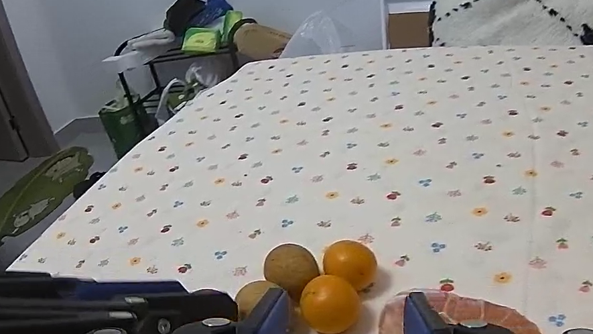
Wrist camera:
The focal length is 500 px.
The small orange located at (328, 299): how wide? The span of the small orange located at (328, 299) from edge to edge is 2.4 cm.
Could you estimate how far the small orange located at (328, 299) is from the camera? Looking through the camera, the small orange located at (328, 299) is about 20.3 cm away.
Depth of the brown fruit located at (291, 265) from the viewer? The brown fruit located at (291, 265) sits 22.3 cm from the camera.
